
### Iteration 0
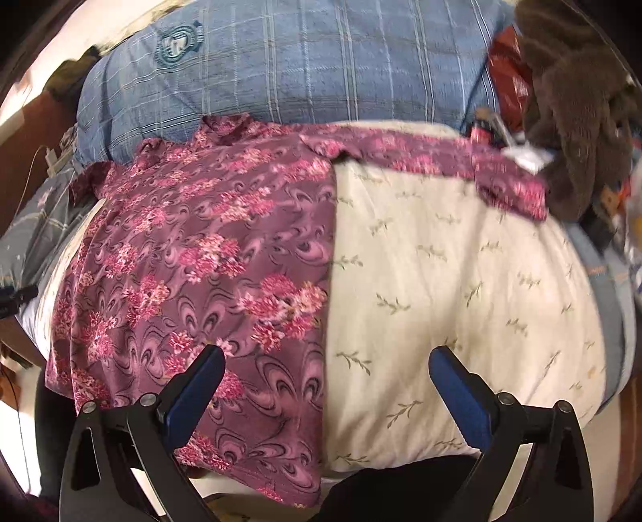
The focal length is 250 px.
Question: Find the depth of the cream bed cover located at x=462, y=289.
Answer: ~17.1 centimeters

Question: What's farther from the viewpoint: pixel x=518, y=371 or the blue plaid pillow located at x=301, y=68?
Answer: the blue plaid pillow located at x=301, y=68


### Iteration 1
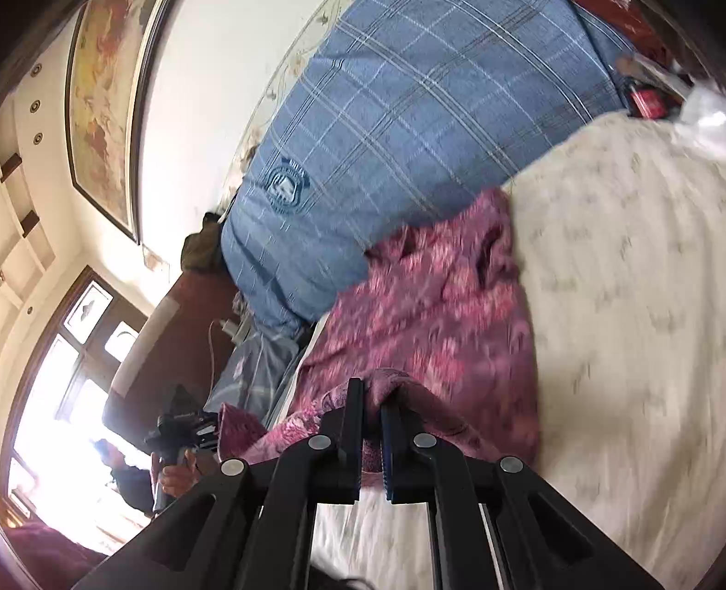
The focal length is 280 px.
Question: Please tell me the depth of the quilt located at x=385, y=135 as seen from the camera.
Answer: ~41.2 centimeters

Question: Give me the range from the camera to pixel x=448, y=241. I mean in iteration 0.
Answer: ~19.5 centimeters

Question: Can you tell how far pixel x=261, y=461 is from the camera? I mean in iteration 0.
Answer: ~13.5 centimeters

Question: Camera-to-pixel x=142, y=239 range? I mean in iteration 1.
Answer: ~145.1 centimeters

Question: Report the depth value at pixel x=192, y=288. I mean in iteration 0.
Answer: ~19.5 centimeters

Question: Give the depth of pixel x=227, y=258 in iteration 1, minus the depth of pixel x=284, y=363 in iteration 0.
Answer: 72.0 centimeters

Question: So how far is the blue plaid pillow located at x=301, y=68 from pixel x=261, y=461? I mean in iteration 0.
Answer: ~56.2 centimeters

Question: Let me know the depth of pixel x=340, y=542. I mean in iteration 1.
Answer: ~20.3 centimeters

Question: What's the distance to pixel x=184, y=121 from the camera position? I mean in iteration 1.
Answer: ~79.7 centimeters

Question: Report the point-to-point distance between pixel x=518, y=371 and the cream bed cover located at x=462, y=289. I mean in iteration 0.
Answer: ~8.0 centimeters

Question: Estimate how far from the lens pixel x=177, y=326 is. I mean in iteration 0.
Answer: ~17.9 centimeters

